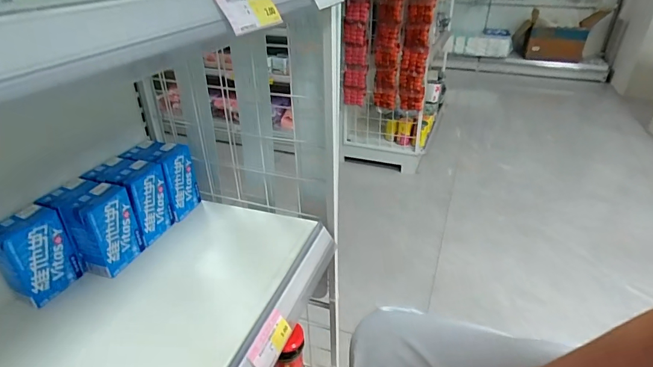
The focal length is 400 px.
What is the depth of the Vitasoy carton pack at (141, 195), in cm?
58.4
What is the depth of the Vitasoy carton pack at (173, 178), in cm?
63.7
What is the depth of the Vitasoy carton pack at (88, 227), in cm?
52.9
